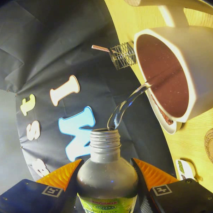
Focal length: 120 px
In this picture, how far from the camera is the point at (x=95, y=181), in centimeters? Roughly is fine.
8 centimeters

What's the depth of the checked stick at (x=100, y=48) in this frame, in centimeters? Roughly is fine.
38 centimeters

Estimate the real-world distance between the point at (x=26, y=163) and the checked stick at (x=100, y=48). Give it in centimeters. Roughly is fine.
134 centimeters

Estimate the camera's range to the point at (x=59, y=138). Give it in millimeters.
754 millimeters

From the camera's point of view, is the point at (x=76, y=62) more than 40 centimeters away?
Yes

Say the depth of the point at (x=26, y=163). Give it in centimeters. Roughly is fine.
87 centimeters

